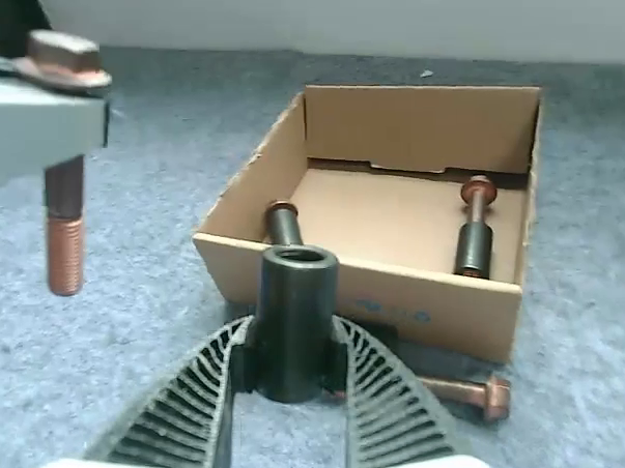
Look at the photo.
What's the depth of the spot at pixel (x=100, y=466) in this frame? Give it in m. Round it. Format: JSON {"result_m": 0.07}
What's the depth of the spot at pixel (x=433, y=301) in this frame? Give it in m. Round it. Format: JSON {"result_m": 0.20}
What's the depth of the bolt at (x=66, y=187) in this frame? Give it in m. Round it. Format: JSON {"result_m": 0.13}
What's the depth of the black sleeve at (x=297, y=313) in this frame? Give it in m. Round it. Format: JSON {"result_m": 0.10}
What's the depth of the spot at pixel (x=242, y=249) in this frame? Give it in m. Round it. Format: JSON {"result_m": 0.22}
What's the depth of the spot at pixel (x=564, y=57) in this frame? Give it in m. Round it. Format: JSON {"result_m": 0.39}
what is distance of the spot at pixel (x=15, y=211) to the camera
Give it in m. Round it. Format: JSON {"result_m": 0.37}
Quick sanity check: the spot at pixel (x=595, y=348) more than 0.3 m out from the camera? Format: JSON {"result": false}
